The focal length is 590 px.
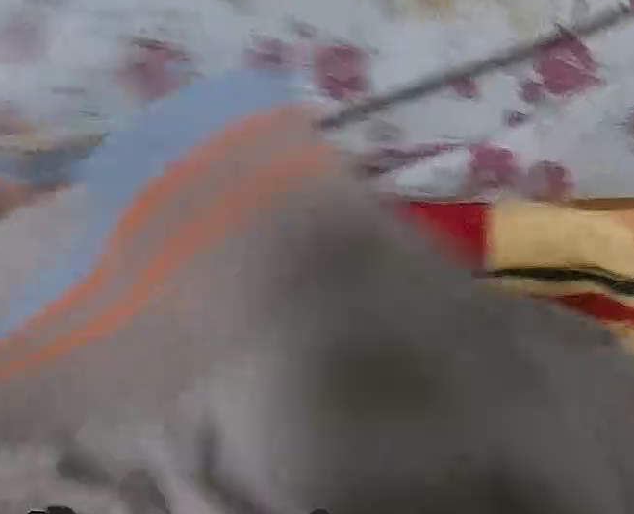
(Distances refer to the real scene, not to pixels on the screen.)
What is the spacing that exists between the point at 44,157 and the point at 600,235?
8.51 inches

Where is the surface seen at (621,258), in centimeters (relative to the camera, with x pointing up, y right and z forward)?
(0.5, 11.8, 20.7)

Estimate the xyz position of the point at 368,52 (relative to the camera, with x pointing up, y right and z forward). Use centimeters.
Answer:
(7.4, 2.1, 20.6)

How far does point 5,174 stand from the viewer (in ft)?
0.687

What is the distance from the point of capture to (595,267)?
206 mm

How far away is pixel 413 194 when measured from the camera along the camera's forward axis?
8.98 inches

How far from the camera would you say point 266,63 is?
208 millimetres

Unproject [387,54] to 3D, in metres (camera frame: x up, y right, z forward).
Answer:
(0.074, 0.028, 0.206)

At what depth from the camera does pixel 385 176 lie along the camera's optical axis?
0.227 metres

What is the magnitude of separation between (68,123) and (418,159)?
13.5cm

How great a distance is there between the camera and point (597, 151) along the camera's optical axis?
0.720 feet

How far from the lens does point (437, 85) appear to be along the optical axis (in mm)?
210

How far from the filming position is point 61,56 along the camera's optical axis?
20.8 cm

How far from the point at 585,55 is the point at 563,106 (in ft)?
0.075

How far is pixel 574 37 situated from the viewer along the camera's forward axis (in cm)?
20.0
